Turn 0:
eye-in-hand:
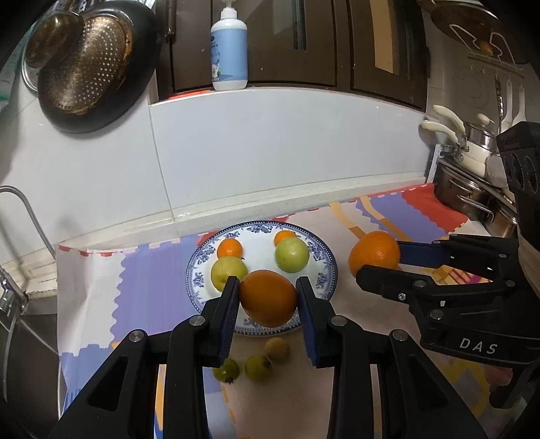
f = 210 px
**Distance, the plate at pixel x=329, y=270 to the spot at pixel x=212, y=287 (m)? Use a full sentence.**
Measured point to point, the plate at pixel x=329, y=270 and the spot at pixel x=212, y=287 are 0.165 metres apart.

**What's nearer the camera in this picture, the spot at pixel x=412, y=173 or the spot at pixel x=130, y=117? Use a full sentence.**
Looking at the spot at pixel x=412, y=173 and the spot at pixel x=130, y=117, what sits nearer the lens is the spot at pixel x=130, y=117.

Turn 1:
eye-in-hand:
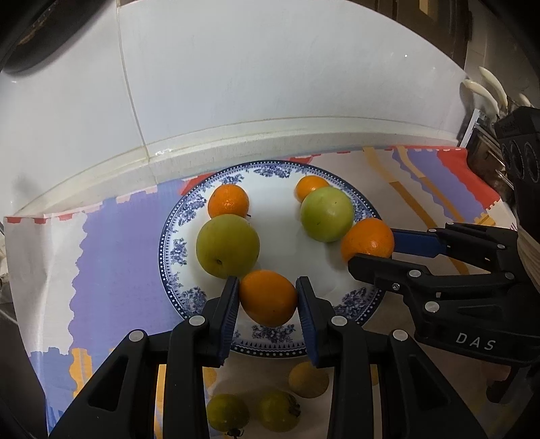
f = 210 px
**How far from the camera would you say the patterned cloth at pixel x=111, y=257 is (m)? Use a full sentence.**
The patterned cloth at pixel x=111, y=257 lies at roughly 0.176 metres from the camera.

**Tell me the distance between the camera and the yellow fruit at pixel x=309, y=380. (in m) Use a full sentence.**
The yellow fruit at pixel x=309, y=380 appears at a camera distance of 0.101 metres.

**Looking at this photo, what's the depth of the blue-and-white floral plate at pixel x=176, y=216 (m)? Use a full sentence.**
The depth of the blue-and-white floral plate at pixel x=176, y=216 is 0.196 metres.

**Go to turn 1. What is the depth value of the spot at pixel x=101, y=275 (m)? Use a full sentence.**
Judging by eye, the spot at pixel x=101, y=275 is 0.162 metres from the camera.

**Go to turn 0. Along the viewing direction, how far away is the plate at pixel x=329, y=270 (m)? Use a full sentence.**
Along the camera's viewing axis, the plate at pixel x=329, y=270 is 0.280 metres out.

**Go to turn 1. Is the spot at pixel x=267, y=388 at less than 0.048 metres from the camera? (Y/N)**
N

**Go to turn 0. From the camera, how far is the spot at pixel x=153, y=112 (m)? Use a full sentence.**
In camera coordinates, the spot at pixel x=153, y=112 has a depth of 0.238 metres.

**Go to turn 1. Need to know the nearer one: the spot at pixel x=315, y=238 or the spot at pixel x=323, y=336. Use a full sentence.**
The spot at pixel x=315, y=238 and the spot at pixel x=323, y=336 differ in depth, and the closer of them is the spot at pixel x=323, y=336.

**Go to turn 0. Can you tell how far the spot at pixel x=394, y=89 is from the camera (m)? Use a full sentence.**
Seen from the camera, the spot at pixel x=394, y=89 lies at a depth of 0.390 metres.

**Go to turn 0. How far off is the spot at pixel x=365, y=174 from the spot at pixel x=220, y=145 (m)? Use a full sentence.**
The spot at pixel x=220, y=145 and the spot at pixel x=365, y=174 sit about 0.332 metres from each other.

